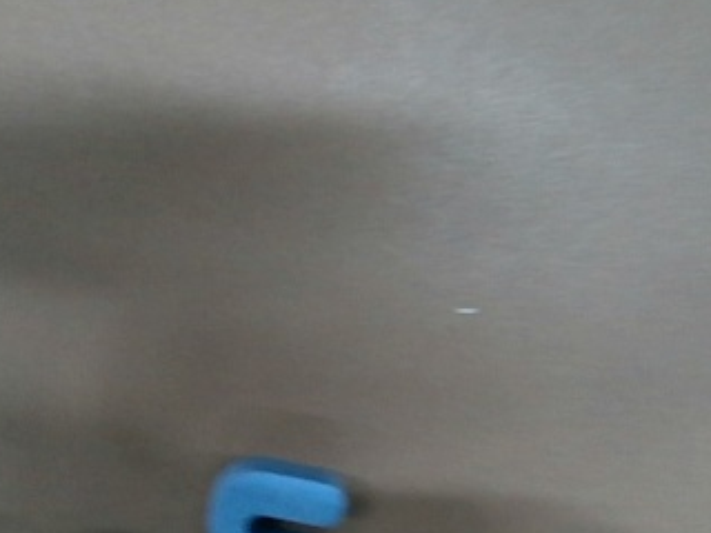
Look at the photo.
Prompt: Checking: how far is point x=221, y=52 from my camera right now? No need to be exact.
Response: About 15cm from the camera.

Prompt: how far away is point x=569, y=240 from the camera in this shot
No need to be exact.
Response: Roughly 16cm.

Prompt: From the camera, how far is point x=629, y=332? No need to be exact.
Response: Roughly 17cm.

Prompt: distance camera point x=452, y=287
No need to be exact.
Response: Roughly 16cm.

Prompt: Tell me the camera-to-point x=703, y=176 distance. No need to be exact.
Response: 16cm.

